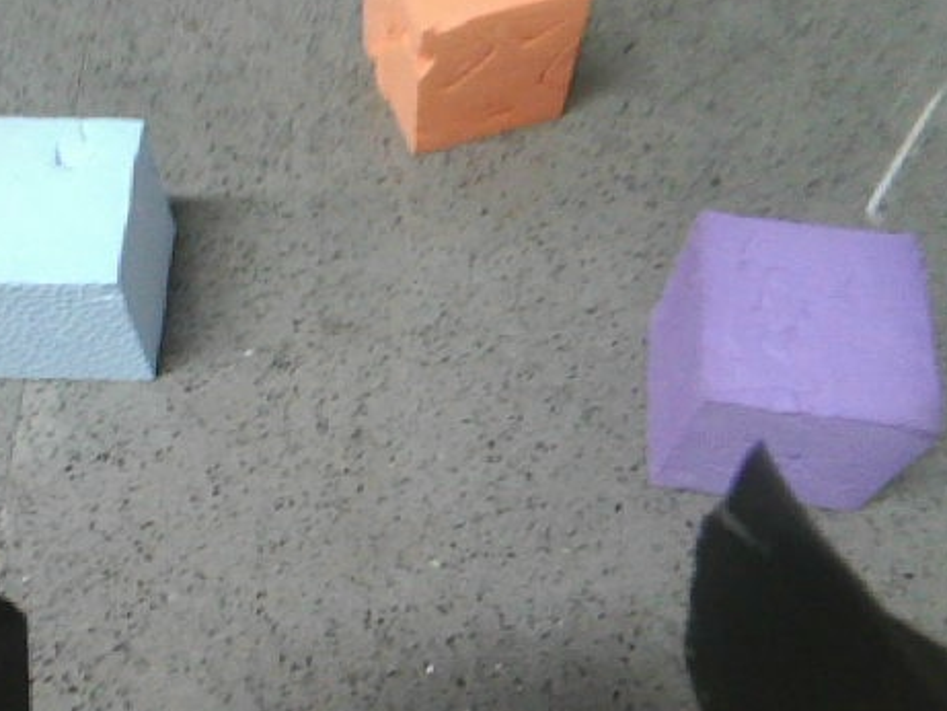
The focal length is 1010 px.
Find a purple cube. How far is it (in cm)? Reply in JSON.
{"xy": [793, 348], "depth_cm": 26.0}
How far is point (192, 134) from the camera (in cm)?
38.2
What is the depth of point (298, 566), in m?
0.296
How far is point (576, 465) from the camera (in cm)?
30.8
